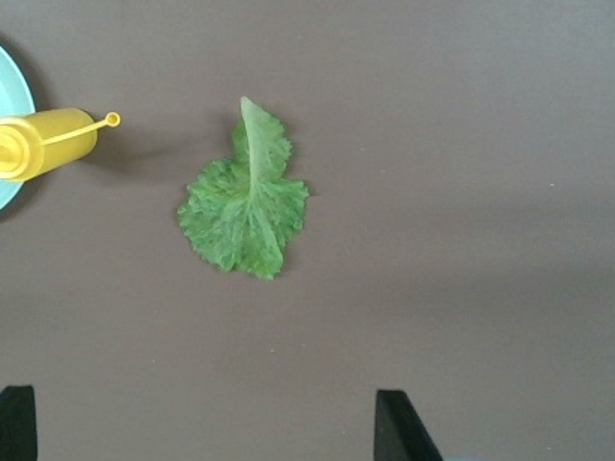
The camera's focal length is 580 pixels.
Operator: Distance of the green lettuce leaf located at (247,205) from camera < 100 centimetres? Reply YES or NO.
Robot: YES
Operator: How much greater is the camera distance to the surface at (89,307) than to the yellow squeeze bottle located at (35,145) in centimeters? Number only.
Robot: 18.5
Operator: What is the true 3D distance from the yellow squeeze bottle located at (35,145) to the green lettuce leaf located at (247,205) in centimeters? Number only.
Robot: 20.9
